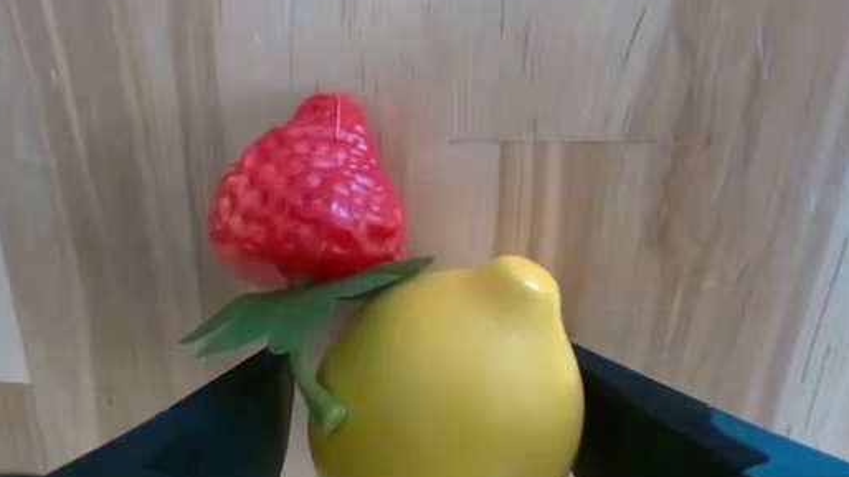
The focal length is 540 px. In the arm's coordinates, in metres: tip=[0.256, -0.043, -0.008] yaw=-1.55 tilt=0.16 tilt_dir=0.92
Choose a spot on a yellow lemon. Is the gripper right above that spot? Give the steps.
Yellow lemon: pixel (445, 406)
Going straight down, the gripper lands at: (427, 362)
Gap right in the picture ≈ 0.004 m
Gap up in the picture ≈ 0.008 m (measured parallel to the ground, though from here the point appears below the landing spot)
Picture right, in the arm's axes = (cos(yaw), sin(yaw)) = (cos(-1.55), sin(-1.55)) = (0.021, -1.000)
Picture up, in the arm's axes = (-sin(yaw), cos(yaw)) = (1.000, 0.021)
Move = gap right × picture right + gap up × picture up = 0.004 × (0.021, -1.000) + 0.008 × (1.000, 0.021) = (0.008, -0.004) m
Target = tip + move = (0.256, -0.043) + (0.008, -0.004) = (0.264, -0.047) m
Distance to move = √(0.008² + (-0.004)²) = 0.009 m
Lined up (within 0.02 m)? 0.009 < 0.02, so yes
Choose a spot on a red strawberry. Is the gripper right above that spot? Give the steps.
Red strawberry: pixel (306, 193)
Going straight down, the gripper lands at: (427, 362)
Gap right in the picture ≈ -0.017 m
Gap up in the picture ≈ 0.036 m
Picture right, in the arm's axes = (cos(yaw), sin(yaw)) = (cos(-1.55), sin(-1.55)) = (0.021, -1.000)
Picture up, in the arm's axes = (-sin(yaw), cos(yaw)) = (1.000, 0.021)
Move = gap right × picture right + gap up × picture up = -0.017 × (0.021, -1.000) + 0.036 × (1.000, 0.021) = (0.036, 0.018) m
Target = tip + move = (0.256, -0.043) + (0.036, 0.018) = (0.292, -0.025) m
Distance to move = √(0.036² + 0.018²) = 0.040 m
Lined up (within 0.02 m)? 0.040 ≥ 0.02, so no
